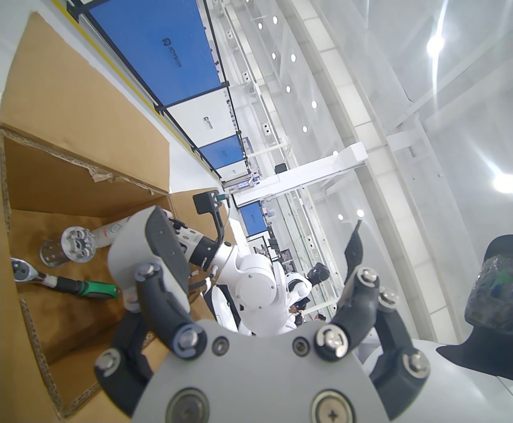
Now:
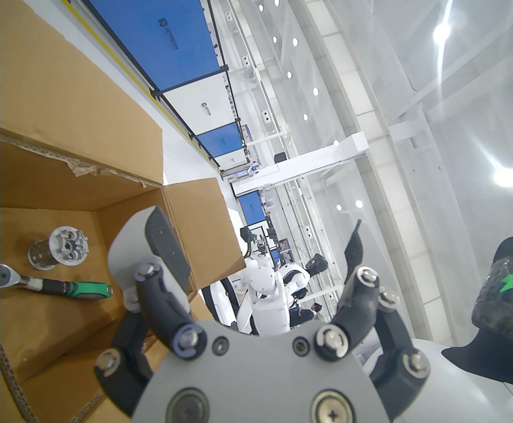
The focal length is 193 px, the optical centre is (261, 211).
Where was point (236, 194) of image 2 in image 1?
[237, 204]
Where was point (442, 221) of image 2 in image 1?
[444, 228]
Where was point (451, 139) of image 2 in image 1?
[448, 148]
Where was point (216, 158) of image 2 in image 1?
[218, 169]
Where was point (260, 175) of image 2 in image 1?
[261, 185]
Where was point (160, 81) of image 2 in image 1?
[163, 97]
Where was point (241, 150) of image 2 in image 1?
[242, 162]
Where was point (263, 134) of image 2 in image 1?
[264, 146]
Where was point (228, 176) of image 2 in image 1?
[230, 187]
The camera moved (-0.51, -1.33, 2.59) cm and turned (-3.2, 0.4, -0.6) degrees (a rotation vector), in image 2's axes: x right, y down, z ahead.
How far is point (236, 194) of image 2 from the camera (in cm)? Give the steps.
In image 1: (237, 204)
Lens distortion: small
Without the rotation = (237, 204) rotated by (3.2, -0.4, 0.6) degrees = (236, 193)
Parallax in y = 193 - 194 = -1 px, too small to triangulate
Depth ≈ 656.0 cm
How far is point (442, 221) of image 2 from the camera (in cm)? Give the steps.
In image 1: (444, 228)
Lens distortion: too large to triangulate
Depth ≈ 436.8 cm
